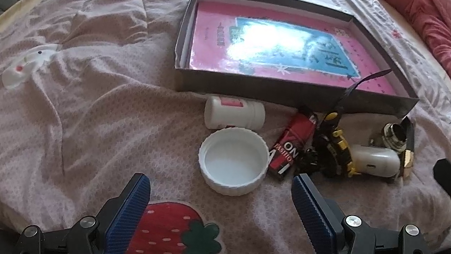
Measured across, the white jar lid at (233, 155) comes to two inches.
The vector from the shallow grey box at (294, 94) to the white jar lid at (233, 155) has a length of three inches.
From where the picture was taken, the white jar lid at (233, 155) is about six inches away.
